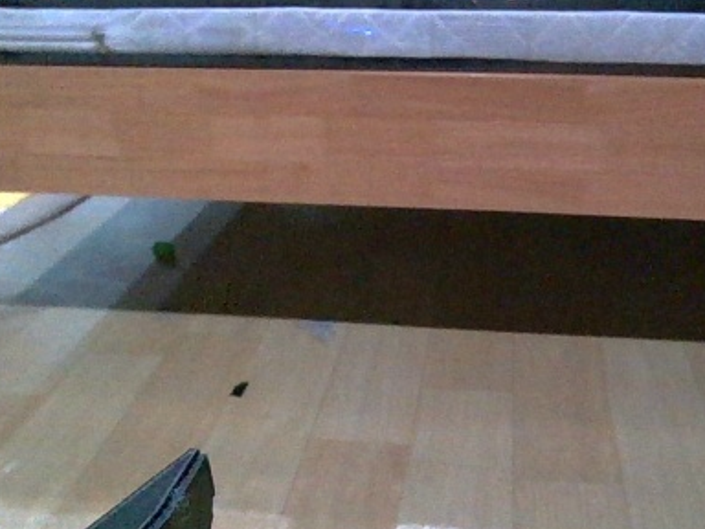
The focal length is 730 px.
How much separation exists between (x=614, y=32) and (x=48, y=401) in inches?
33.99

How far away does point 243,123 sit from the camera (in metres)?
0.932

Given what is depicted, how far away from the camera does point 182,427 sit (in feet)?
3.139

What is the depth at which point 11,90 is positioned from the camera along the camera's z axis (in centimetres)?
98.4

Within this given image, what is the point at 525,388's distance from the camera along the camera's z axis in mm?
973

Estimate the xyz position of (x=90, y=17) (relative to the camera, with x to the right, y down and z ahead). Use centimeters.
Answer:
(-31.0, -29.5, 94.3)

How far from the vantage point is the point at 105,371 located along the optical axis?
3.545 ft

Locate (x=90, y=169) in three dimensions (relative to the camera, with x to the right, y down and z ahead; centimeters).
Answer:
(-33.3, -12.0, 99.9)

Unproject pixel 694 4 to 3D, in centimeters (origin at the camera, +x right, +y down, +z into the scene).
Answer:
(38.5, -29.4, 79.8)

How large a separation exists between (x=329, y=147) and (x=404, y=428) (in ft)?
1.196

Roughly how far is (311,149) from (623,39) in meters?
0.390

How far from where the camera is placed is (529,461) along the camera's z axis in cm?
85.2

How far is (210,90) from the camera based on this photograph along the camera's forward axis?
927 millimetres

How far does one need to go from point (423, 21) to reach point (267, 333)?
0.522 metres

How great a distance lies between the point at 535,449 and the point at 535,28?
1.634ft

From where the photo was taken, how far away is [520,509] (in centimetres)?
78.9

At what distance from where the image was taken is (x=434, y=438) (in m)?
0.903
